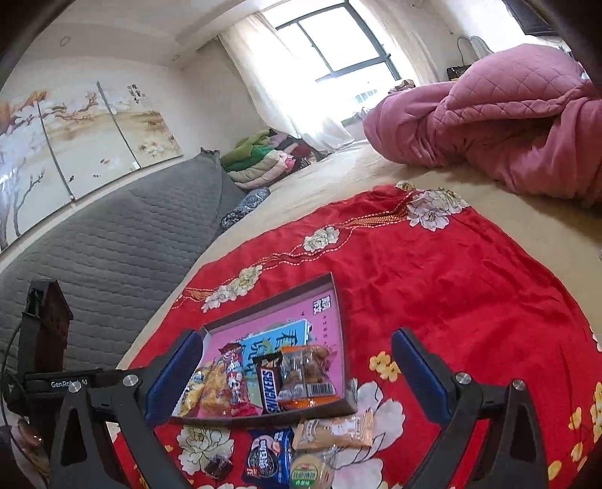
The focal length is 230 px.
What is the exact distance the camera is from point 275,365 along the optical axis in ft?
0.830

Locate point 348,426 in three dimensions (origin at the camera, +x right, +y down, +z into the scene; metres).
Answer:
(0.045, 0.147, 0.167)

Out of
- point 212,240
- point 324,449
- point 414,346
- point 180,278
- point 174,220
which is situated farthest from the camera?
point 212,240

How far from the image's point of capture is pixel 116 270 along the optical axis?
72.5cm

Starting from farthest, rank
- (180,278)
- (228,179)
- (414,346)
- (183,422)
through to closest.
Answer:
(228,179) → (180,278) → (183,422) → (414,346)

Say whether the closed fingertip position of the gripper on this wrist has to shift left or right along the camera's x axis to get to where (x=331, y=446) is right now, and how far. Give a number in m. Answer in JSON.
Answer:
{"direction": "right", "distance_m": 0.029}

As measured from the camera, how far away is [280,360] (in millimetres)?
256

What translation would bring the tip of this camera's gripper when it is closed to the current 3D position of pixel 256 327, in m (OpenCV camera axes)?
(-0.079, 0.081, 0.278)

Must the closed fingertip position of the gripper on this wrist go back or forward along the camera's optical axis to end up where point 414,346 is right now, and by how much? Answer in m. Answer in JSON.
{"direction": "back", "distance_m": 0.043}

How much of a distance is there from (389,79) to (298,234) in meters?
3.362

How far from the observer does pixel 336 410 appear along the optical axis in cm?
19.1

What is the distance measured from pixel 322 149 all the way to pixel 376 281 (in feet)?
8.161

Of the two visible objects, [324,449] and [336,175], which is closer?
[324,449]

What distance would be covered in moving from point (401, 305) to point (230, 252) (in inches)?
25.64

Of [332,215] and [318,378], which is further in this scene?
[332,215]

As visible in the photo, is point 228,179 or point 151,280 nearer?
point 151,280

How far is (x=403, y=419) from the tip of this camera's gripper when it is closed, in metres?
0.136

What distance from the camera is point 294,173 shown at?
1.774m

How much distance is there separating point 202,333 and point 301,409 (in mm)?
329

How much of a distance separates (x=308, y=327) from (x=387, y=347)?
0.133 metres

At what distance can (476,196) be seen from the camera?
367 mm

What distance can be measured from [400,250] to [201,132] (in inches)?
95.91

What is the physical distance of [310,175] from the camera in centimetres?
127.6

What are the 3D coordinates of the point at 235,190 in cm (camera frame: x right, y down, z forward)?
(-53.1, -62.0, 184.0)

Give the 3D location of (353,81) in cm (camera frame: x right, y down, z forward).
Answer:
(77.1, -257.4, 244.3)

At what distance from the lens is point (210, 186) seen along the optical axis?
152.5 centimetres

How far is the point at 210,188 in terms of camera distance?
1517mm
